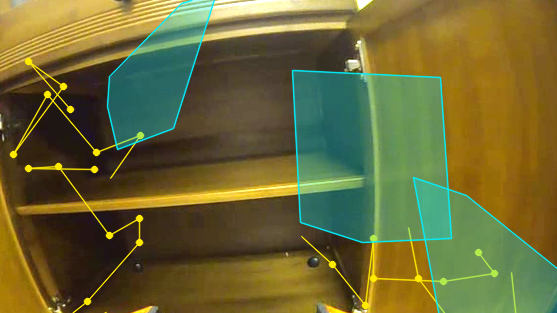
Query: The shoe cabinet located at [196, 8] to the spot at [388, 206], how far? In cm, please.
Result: 31.7 cm.
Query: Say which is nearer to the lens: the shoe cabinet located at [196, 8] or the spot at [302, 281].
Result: The shoe cabinet located at [196, 8].
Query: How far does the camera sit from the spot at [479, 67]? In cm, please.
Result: 14.8 cm.
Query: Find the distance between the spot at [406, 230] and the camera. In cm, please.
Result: 27.5 cm.
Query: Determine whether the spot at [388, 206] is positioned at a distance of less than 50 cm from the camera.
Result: Yes.
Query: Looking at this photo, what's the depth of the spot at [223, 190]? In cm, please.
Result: 35.0 cm.
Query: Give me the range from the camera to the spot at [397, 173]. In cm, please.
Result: 28.6 cm.
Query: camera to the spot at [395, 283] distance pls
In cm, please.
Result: 29.6 cm.
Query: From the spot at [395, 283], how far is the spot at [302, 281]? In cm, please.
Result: 30.9 cm.
